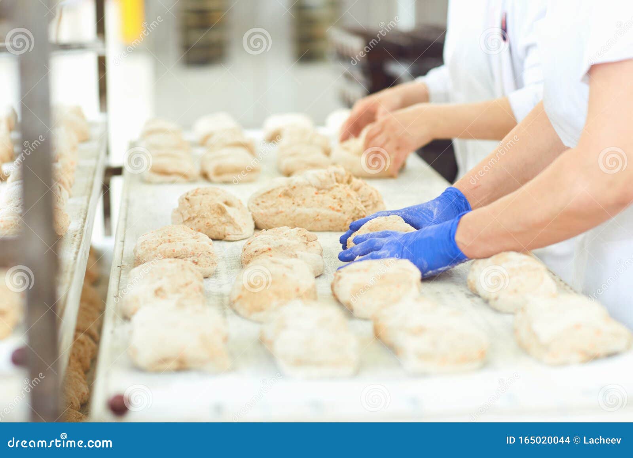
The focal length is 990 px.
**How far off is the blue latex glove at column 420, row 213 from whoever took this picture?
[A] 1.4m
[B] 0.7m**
A

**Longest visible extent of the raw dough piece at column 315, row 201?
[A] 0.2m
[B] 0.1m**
A

